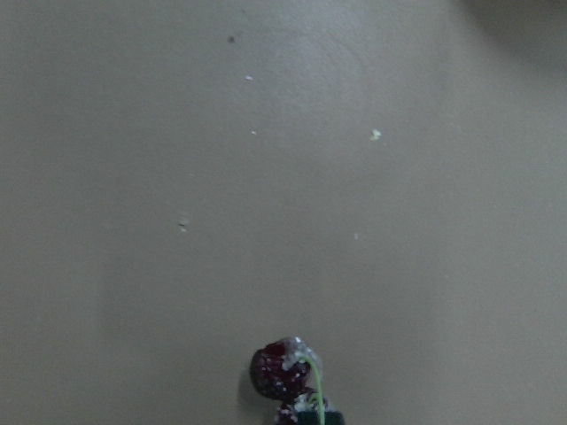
From this vantage point, how far off is pixel (402, 35)?
Options: 24.5 inches | 14.4 inches | 41.5 inches | 8.5 inches
8.5 inches
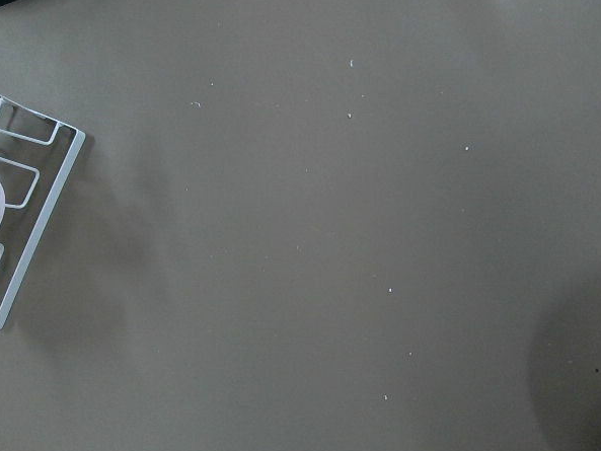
From this vantage point, how far off is pixel (440, 57)?
Options: 18.3 inches | 33.9 inches | 115.8 inches | 62.6 inches
18.3 inches
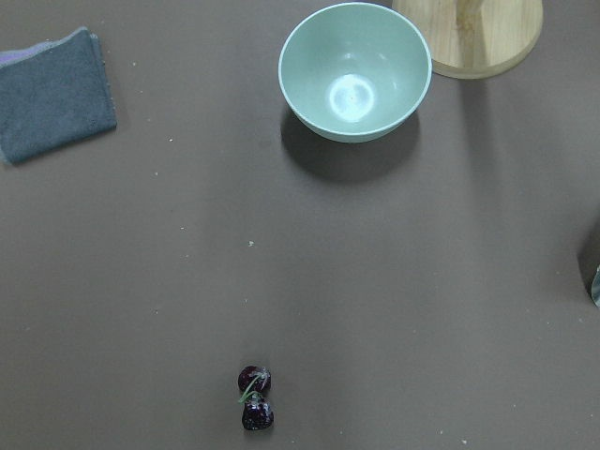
From this vantage point, how far off is pixel (319, 83)?
Options: 16.7 inches | 11.1 inches | 25.3 inches
16.7 inches
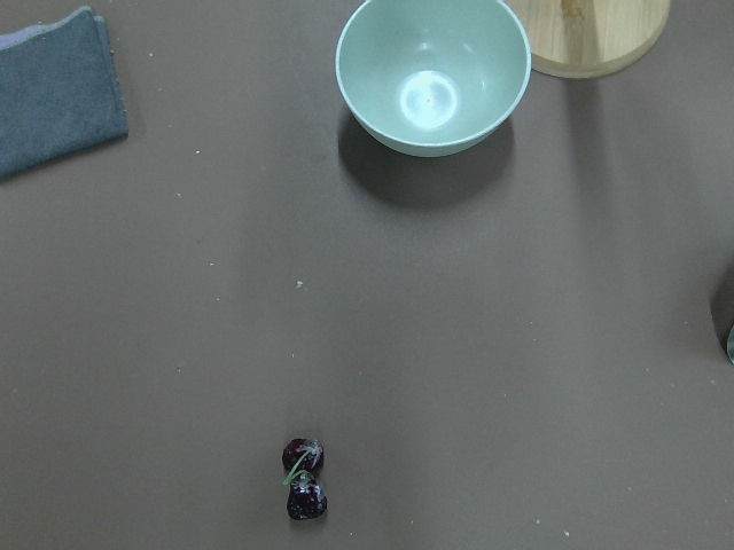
From this vantage point, how far off is pixel (705, 305)?
Options: 7.9 inches | 14.6 inches
14.6 inches
